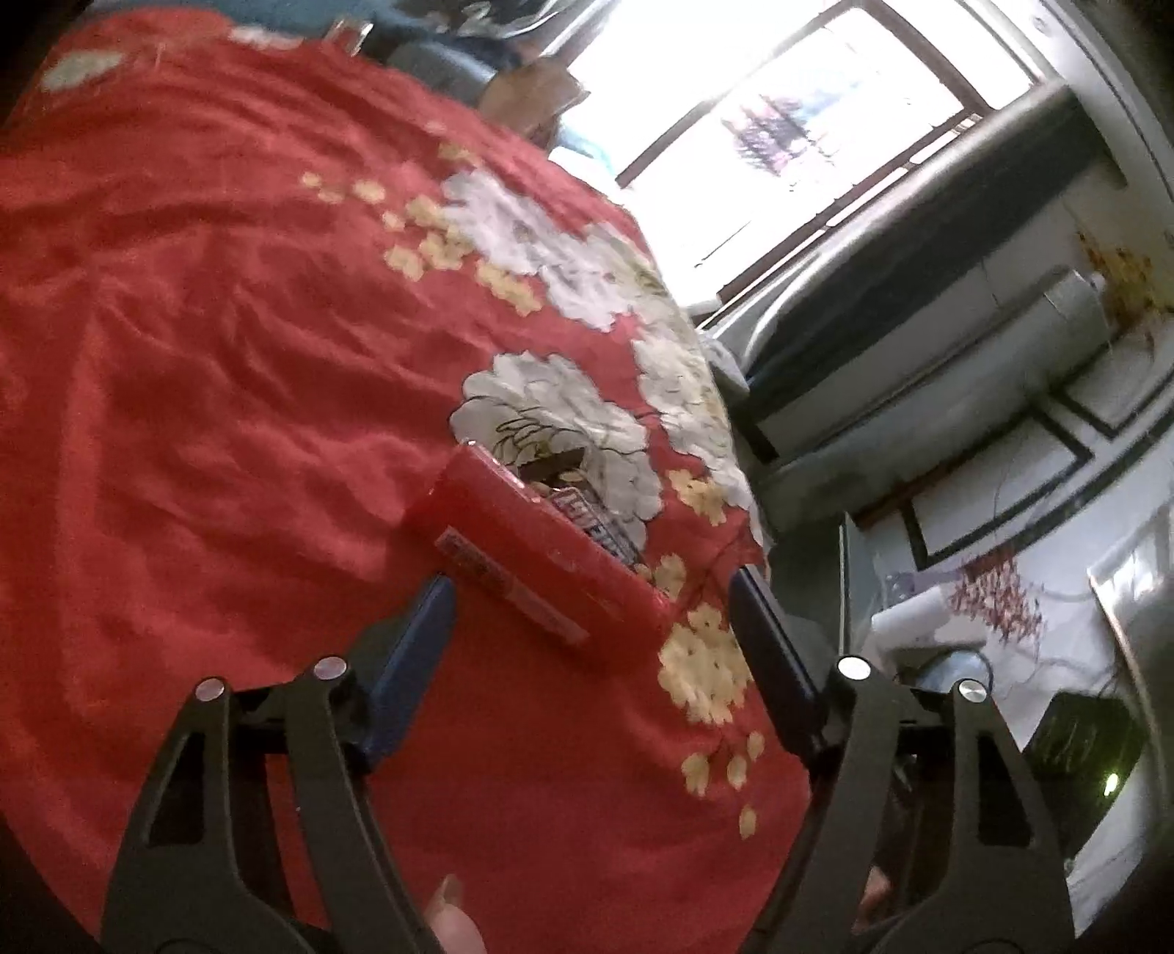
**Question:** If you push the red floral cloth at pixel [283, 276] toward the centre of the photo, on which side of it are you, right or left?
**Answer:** left

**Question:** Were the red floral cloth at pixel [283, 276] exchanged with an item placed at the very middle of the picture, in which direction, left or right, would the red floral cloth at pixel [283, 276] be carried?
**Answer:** right

